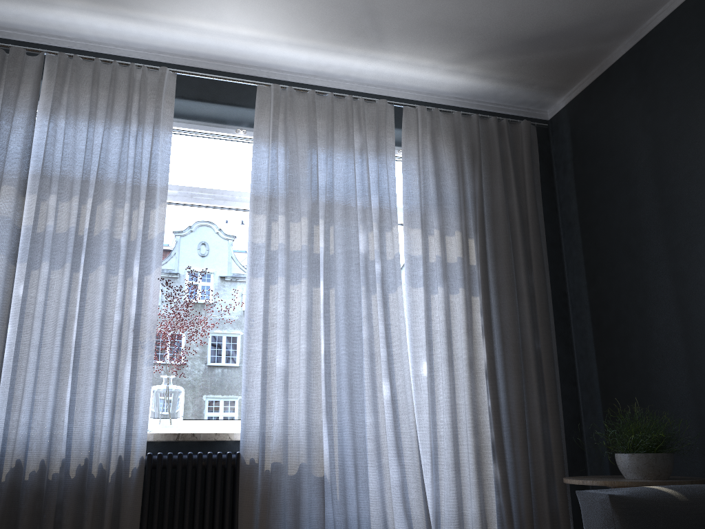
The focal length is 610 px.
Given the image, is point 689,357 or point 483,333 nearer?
point 689,357

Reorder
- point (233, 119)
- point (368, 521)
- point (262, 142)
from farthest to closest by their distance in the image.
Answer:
point (233, 119)
point (262, 142)
point (368, 521)

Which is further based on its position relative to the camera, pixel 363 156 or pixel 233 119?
pixel 233 119

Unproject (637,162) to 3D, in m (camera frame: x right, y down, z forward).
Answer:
(1.59, -0.62, 3.39)

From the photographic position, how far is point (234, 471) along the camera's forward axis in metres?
3.02

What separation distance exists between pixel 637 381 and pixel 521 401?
621 millimetres

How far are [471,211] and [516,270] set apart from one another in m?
0.44

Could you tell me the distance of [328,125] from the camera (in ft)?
11.7

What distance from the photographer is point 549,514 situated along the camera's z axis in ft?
10.6

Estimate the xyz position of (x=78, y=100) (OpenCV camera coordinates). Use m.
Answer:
(-1.43, -0.91, 3.19)

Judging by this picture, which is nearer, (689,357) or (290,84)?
(689,357)

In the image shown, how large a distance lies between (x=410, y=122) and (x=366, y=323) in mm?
1309

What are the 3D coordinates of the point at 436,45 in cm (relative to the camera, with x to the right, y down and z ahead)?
(49, -133, 355)

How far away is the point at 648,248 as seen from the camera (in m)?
3.27

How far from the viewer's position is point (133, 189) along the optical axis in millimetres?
3104

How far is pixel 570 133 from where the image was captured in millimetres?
4019

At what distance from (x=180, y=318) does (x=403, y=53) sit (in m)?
2.00

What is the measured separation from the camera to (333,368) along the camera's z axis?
3.14 m

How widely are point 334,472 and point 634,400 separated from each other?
167 centimetres

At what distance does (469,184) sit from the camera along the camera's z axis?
12.3 ft

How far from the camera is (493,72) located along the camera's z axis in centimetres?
381

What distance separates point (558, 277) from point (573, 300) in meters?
0.18

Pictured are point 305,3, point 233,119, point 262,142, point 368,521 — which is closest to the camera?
point 368,521
